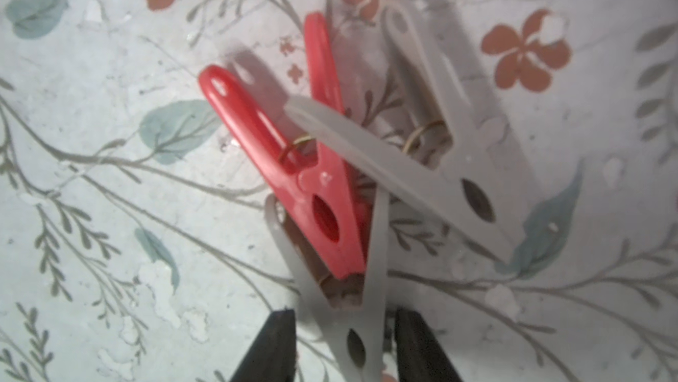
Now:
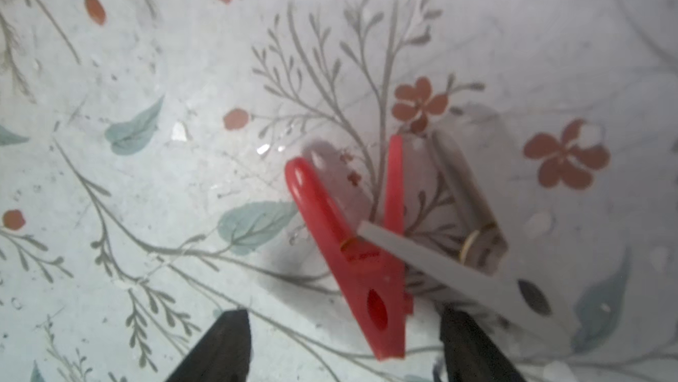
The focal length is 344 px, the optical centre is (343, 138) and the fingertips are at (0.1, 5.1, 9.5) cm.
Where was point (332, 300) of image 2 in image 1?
[266, 217]
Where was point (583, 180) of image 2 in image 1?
[542, 81]
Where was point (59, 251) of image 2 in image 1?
out of view
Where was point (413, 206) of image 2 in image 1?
[359, 108]
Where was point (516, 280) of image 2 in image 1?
[460, 179]
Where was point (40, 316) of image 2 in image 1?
out of view
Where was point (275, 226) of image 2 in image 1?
[205, 130]
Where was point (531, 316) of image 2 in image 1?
[474, 220]
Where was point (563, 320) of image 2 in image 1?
[508, 230]
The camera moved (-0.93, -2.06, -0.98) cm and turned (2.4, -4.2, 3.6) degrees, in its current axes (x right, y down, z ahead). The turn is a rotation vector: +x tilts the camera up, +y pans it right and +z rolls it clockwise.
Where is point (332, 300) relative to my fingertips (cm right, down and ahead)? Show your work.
In image 1: (266, 217)
Lens distortion: small, but non-square pixels can throw off triangulation
Estimated depth: about 10.5 cm
Right of the camera: about -0.3 cm
Down from the camera: about 4.6 cm
Offset = (right, down, depth) - fingertips = (-0.3, 4.6, 10.5) - (0.1, 5.1, 9.5) = (-0.4, -0.5, 1.0) cm
Between the fingers? maybe
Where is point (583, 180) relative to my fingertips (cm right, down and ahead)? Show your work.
In image 1: (542, 81)
Lens distortion: small
Corrected for the turn = (542, 81) rotated by (-2.4, 4.2, -3.6) degrees = (572, 80)
Disparity in y = 80 - 180 = -100 px
Pixels from centre = 80 - 138 = -58 px
Depth = (focal length * move down - pixels from centre * move ahead) / disparity = (344 * (-2.06) - (-58) * (-0.98)) / (-100) = (-708.64 - 56.84) / (-100) = -765.48 / (-100) = 7.7 cm
Right of the camera = (x - centre x) * depth / focal length = (583 - 343) * 7.7 / 344 = 5.4 cm
Down from the camera = (y - centre y) * depth / focal length = (180 - 138) * 7.7 / 344 = 0.9 cm
Offset = (right, down, depth) - fingertips = (5.4, 0.9, 7.7) - (0.1, 5.1, 9.5) = (5.3, -4.2, -1.8) cm
Between the fingers? no
